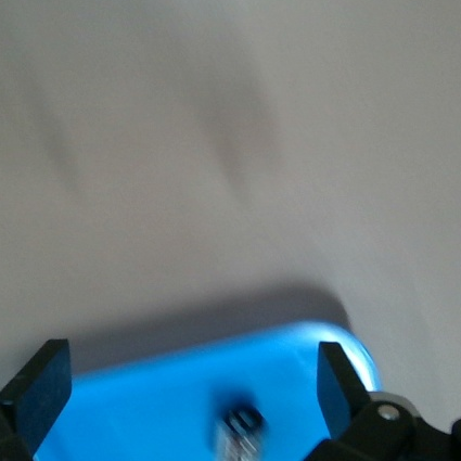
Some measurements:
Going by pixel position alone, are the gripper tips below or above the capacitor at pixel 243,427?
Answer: above
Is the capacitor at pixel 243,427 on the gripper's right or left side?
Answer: right
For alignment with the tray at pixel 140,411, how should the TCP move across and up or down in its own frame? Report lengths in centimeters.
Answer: 4 centimeters left / 9 centimeters down
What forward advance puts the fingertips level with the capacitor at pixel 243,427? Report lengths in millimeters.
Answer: 93 millimeters
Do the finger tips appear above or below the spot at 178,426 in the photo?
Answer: above
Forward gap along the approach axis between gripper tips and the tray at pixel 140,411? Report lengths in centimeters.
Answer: 11 centimeters
